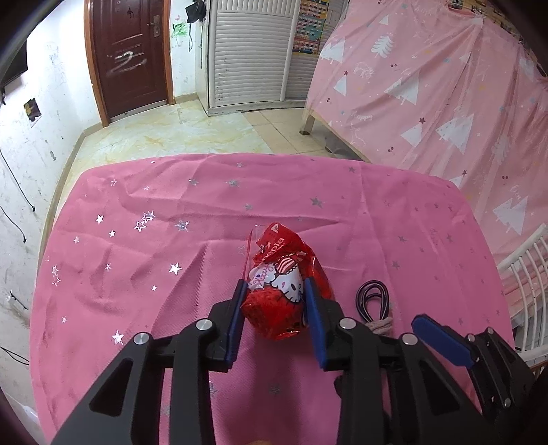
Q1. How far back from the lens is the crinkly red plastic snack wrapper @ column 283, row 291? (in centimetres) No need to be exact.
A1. 11 cm

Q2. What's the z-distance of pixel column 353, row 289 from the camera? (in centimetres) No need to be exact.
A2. 15 cm

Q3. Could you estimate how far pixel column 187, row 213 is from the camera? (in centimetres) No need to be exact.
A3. 16 cm

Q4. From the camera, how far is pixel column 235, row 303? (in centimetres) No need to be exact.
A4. 10 cm

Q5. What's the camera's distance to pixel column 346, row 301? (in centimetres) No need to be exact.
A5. 14 cm

